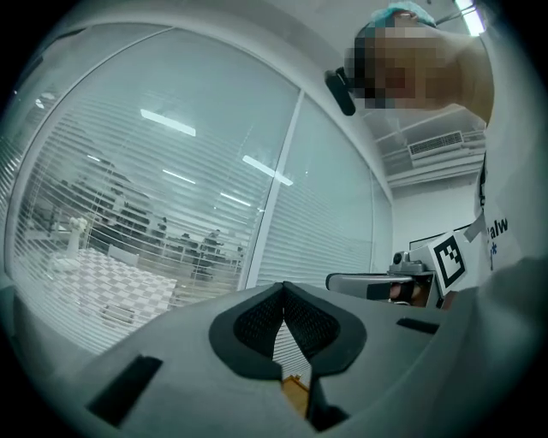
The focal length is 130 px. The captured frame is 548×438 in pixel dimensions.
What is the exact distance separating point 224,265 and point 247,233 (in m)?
0.121

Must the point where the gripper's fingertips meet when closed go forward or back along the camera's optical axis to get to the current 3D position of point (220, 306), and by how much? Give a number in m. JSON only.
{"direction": "back", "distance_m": 0.044}

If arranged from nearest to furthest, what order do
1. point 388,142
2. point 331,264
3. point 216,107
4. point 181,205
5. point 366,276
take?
point 366,276
point 181,205
point 216,107
point 331,264
point 388,142

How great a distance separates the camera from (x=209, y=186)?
14.05 inches

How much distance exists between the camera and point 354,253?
80.5cm

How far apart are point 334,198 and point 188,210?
71.0 cm

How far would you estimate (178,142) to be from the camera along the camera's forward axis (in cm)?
30.1

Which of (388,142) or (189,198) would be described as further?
(388,142)

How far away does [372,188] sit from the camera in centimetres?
116.8

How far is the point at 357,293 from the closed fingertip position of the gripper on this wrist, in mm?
89

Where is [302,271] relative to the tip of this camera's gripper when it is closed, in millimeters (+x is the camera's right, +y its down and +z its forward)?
(94, 170, 421)

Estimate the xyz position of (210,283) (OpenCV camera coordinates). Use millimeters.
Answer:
(-201, 187, 330)

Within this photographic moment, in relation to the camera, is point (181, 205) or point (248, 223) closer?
point (181, 205)

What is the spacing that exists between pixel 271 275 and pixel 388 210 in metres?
1.984

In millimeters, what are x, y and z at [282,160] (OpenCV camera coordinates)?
(14, -256, 524)

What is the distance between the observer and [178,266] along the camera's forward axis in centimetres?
28.8

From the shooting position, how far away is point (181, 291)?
28.2 cm

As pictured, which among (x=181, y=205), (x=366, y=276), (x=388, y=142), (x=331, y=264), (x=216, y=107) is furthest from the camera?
(x=388, y=142)

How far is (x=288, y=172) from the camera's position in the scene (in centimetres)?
54.3

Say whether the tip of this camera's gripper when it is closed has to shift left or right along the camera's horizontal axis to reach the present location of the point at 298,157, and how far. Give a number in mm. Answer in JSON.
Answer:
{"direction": "right", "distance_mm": 86}

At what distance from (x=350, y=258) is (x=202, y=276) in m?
0.822

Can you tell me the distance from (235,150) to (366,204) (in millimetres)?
1100

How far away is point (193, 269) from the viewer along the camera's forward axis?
1.021 ft

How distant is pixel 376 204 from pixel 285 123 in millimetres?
1231

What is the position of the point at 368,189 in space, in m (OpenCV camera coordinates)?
(0.869, -0.296, 1.092)

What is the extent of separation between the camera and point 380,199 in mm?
1328

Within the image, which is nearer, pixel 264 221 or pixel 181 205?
pixel 181 205
